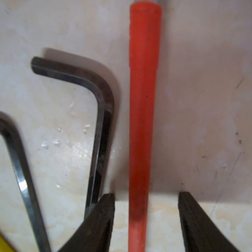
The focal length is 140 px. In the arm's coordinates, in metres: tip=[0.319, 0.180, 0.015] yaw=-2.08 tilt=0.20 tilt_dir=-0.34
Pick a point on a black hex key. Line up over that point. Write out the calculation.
Black hex key: pixel (103, 130)
Spot straight below the gripper: (144, 205)
Error right in the image: about -0.025 m
Error up in the image: about 0.048 m
Image right, in the arm's axes = (cos(yaw), sin(yaw)) = (cos(-2.08), sin(-2.08)) = (-0.487, -0.873)
Image up, in the arm's axes = (-sin(yaw), cos(yaw)) = (0.873, -0.487)
Move = error right * image right + error up * image up = -0.025 * (-0.487, -0.873) + 0.048 * (0.873, -0.487) = (0.054, -0.002) m
Target = tip + move = (0.319, 0.180) + (0.054, -0.002) = (0.373, 0.178) m
Length of the move = sqrt(0.054^2 + (-0.002)^2) = 0.054 m
Already lined up (within 0.02 m)? 0.054 >= 0.02, so no
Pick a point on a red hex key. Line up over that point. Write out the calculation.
Red hex key: pixel (143, 109)
Spot straight below the gripper: (144, 205)
Error right in the image: about -0.001 m
Error up in the image: about 0.061 m
Image right, in the arm's axes = (cos(yaw), sin(yaw)) = (cos(-2.08), sin(-2.08)) = (-0.487, -0.873)
Image up, in the arm's axes = (-sin(yaw), cos(yaw)) = (0.873, -0.487)
Move = error right * image right + error up * image up = -0.001 * (-0.487, -0.873) + 0.061 * (0.873, -0.487) = (0.054, -0.029) m
Target = tip + move = (0.319, 0.180) + (0.054, -0.029) = (0.373, 0.151) m
Length of the move = sqrt(0.054^2 + (-0.029)^2) = 0.061 m
Already lined up (within 0.02 m)? 0.061 >= 0.02, so no
